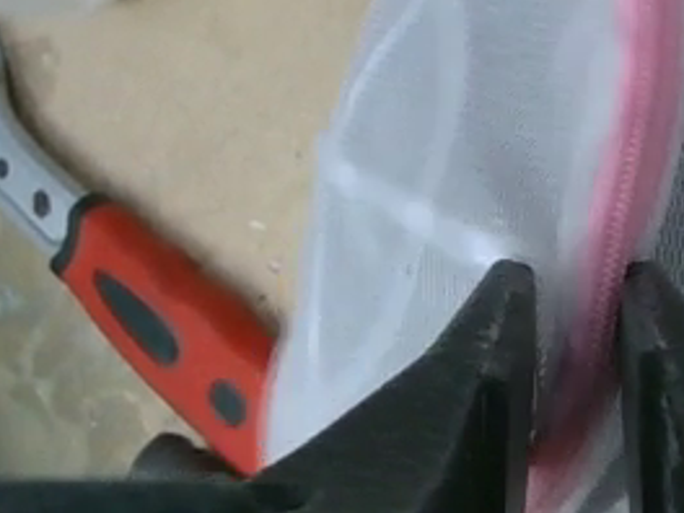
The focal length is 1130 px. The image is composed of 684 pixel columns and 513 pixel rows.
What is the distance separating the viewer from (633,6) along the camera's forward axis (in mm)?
141

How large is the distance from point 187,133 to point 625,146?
0.708 feet

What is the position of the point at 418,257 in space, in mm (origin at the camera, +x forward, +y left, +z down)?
(170, -12, 0)

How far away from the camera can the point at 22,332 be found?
0.40 metres

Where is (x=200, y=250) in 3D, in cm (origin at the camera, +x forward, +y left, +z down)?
(33.9, 3.8, -0.3)

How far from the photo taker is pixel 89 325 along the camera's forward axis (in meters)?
0.37

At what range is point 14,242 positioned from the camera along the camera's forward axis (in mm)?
392

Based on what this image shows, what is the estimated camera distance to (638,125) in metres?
0.14

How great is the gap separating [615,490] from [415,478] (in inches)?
2.65

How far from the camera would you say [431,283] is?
0.542ft

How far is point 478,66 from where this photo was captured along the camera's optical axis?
16.9 cm

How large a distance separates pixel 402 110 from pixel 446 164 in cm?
1.8

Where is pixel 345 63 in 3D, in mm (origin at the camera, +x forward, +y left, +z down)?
(297, -2, -50)

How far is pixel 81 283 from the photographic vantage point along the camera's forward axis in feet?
1.15

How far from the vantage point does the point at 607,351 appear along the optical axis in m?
0.14
